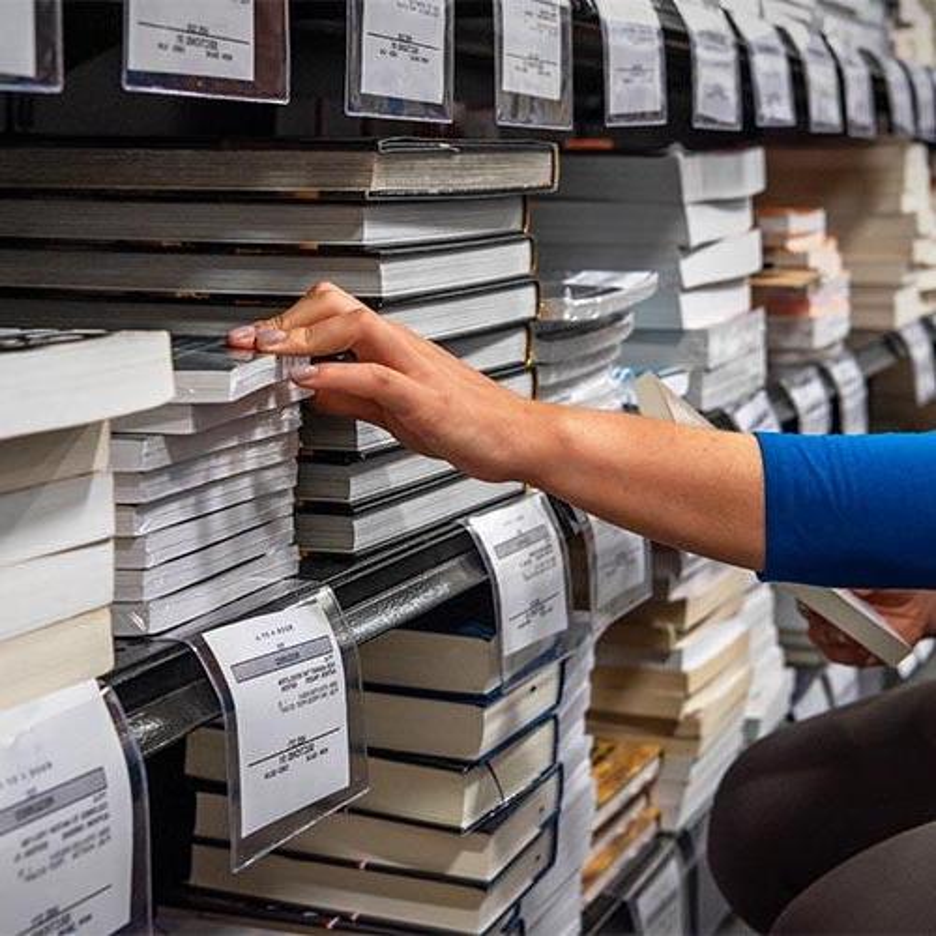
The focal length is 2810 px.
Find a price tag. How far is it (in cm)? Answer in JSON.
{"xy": [525, 571], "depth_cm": 179.9}
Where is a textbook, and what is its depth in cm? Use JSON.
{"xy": [809, 596], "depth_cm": 195.1}
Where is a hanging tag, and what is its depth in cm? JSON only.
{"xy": [287, 719], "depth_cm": 151.3}
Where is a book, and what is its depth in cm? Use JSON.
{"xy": [395, 515], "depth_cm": 171.6}
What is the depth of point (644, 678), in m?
2.406
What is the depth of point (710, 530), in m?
1.723
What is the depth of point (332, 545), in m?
1.673
